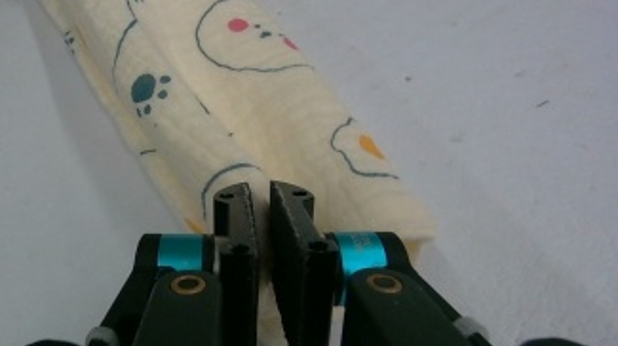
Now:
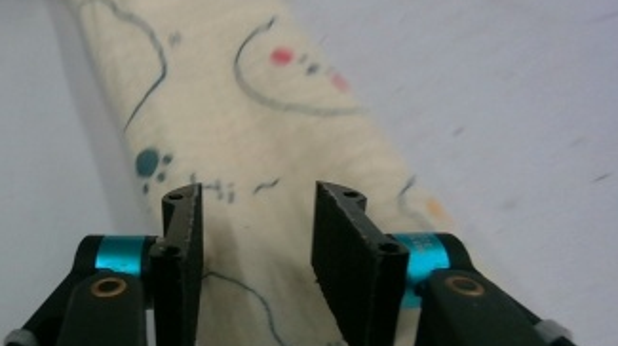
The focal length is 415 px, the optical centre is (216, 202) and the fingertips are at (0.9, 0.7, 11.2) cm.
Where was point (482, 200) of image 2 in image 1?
[430, 137]
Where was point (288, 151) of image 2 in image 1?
[241, 105]
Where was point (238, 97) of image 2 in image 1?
[199, 61]
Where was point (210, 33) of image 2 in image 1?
[173, 5]
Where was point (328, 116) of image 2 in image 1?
[277, 73]
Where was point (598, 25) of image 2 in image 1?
out of view
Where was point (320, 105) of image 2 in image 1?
[270, 64]
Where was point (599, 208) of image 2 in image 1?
[543, 129]
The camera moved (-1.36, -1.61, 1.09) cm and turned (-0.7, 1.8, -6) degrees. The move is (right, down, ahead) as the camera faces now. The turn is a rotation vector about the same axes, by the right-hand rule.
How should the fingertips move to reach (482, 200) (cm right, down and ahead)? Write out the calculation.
Same point in image 1: (430, 137)
Lens distortion: small
Corrected for the turn = (430, 137) rotated by (0.7, -1.8, 6) degrees = (420, 155)
Parallax in x = 420 - 482 = -62 px
Pixels from centre = 420 - 216 = 204 px
Depth = (focal length * move right - pixels from centre * move ahead) / parallax = (415 * (-1.36) - 204 * 1.09) / (-62) = (-564.4 - 222.36) / (-62) = -786.76 / (-62) = 12.7 cm
Right of the camera = (x - centre x) * depth / focal length = (482 - 216) * 12.7 / 415 = 8.1 cm
Down from the camera = (y - centre y) * depth / focal length = (200 - 202) * 12.7 / 415 = -0.1 cm
From the fingertips = (right, down, depth) - fingertips = (8.1, -0.1, 12.7) - (0.9, 0.7, 11.2) = (7.2, -0.8, 1.5) cm
Is that point where the fingertips would close? no
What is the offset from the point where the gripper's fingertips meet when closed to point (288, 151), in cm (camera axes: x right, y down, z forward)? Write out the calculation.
Same point in image 1: (241, 105)
Lens distortion: small
Corrected for the turn = (241, 105) rotated by (0.7, -1.8, 6) degrees = (238, 102)
Parallax in x = 238 - 288 = -50 px
Pixels from centre = 238 - 216 = 22 px
Depth = (focal length * move right - pixels from centre * move ahead) / parallax = (415 * (-1.36) - 22 * 1.09) / (-50) = (-564.4 - 23.98) / (-50) = -588.38 / (-50) = 11.8 cm
Right of the camera = (x - centre x) * depth / focal length = (288 - 216) * 11.8 / 415 = 2.0 cm
Down from the camera = (y - centre y) * depth / focal length = (151 - 202) * 11.8 / 415 = -1.5 cm
From the fingertips = (right, down, depth) - fingertips = (2.0, -1.5, 11.8) - (0.9, 0.7, 11.2) = (1.1, -2.2, 0.6) cm
Is that point where the fingertips would close? no
